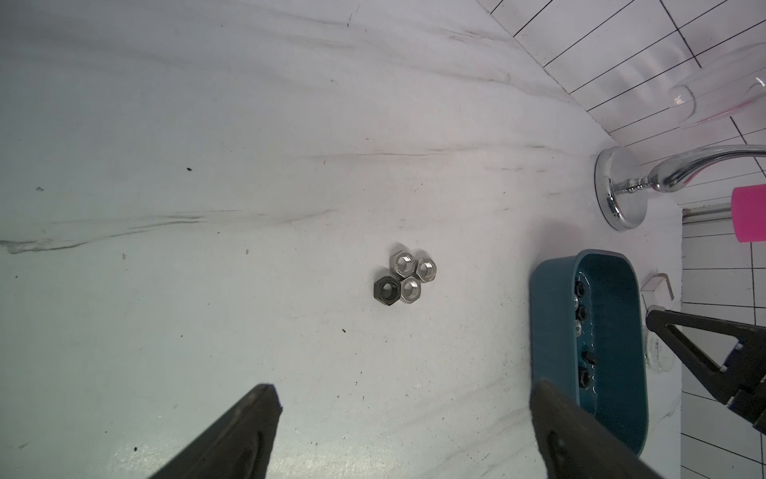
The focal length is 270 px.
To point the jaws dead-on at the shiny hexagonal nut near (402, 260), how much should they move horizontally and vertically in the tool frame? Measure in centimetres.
Right 1.0cm and down 5.4cm.
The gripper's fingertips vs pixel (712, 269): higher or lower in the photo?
Lower.
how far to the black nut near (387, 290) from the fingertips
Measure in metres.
0.169m.
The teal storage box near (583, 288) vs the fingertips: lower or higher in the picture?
Higher.
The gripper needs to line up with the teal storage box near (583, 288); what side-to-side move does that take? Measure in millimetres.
Right 286mm.
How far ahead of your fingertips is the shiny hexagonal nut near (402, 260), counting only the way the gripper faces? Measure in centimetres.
17.6cm.
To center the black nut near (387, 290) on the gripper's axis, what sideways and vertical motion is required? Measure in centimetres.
Left 0.6cm and down 7.2cm.
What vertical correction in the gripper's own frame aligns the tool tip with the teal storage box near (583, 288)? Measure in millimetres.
Down 154mm.
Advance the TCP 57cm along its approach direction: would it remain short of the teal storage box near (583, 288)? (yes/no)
No.
